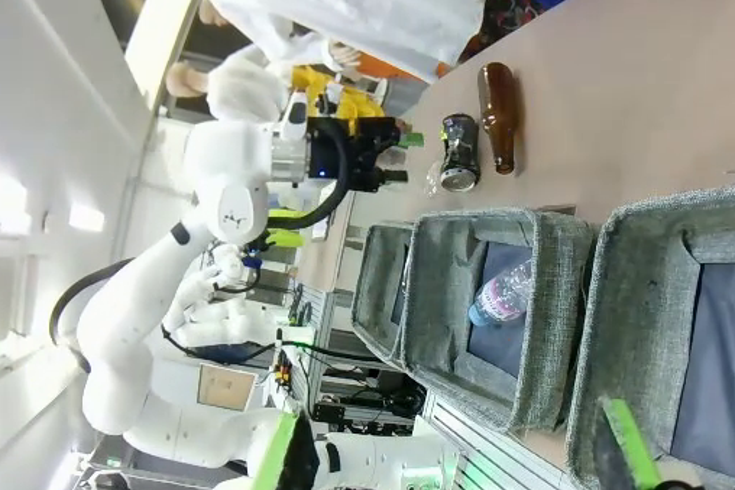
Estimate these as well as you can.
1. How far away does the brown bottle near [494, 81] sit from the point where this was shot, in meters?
0.740 meters
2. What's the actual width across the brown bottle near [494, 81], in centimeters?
5.2 centimeters
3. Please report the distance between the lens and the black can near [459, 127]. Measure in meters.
0.840 meters
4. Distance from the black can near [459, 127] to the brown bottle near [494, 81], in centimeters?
12.0 centimeters
